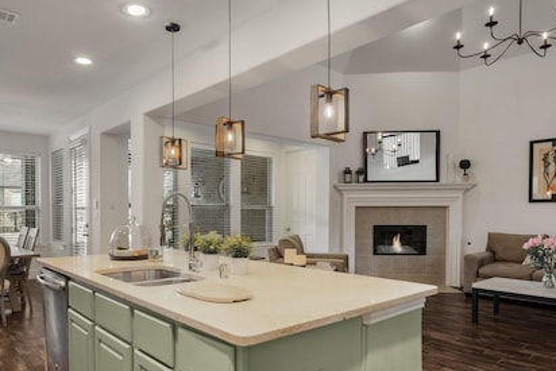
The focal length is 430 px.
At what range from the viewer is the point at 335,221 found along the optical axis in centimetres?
685

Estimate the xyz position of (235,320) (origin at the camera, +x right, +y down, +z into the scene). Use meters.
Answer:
(-0.14, 0.43, 1.31)

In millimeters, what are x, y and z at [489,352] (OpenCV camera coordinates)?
(1781, 1427, 3645)

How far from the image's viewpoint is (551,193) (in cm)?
611

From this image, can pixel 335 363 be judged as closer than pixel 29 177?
Yes

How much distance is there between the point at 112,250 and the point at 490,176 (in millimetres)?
5773

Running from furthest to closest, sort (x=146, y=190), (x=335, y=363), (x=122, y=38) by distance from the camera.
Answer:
(x=146, y=190) > (x=122, y=38) > (x=335, y=363)

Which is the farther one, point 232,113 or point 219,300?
point 232,113

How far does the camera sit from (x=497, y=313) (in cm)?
494

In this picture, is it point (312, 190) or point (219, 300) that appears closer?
point (219, 300)

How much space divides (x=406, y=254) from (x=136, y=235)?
16.1ft

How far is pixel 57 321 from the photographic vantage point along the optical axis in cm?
255

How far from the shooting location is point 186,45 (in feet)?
12.2

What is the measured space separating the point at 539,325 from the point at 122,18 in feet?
16.2

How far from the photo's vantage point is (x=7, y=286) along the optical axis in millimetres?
4252

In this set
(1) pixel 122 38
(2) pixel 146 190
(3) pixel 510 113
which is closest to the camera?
(1) pixel 122 38

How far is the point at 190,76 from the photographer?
3.93 meters

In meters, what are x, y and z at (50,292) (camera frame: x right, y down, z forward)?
(-1.49, 0.70, 2.64)

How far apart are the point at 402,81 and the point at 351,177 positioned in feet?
5.66

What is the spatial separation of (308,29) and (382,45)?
4.03 meters

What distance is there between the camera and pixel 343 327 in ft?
5.03

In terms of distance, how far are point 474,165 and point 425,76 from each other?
1592 millimetres

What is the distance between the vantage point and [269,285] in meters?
1.99
